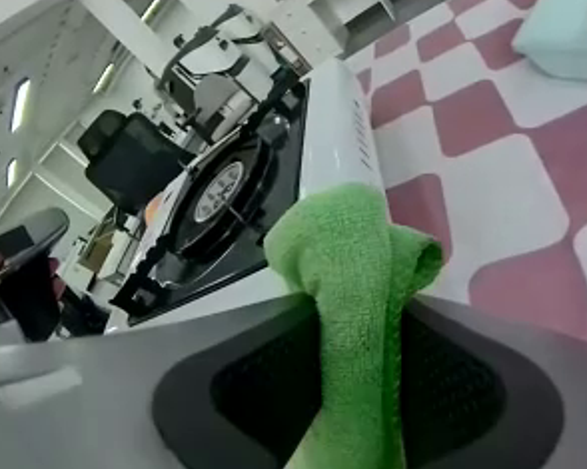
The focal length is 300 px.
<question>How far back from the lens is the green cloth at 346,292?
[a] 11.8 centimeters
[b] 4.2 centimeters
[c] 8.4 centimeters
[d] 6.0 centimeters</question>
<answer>c</answer>
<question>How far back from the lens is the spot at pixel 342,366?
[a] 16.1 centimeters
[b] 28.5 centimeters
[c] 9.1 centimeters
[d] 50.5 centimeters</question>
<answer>c</answer>
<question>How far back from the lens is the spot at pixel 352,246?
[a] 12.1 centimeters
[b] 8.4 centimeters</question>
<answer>b</answer>
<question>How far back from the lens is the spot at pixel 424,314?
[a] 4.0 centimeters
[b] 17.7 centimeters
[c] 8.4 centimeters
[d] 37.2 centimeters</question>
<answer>c</answer>
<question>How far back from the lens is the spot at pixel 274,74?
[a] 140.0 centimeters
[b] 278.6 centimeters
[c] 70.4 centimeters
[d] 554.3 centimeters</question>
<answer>b</answer>
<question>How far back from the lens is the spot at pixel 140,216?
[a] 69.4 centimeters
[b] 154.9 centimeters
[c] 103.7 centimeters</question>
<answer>b</answer>
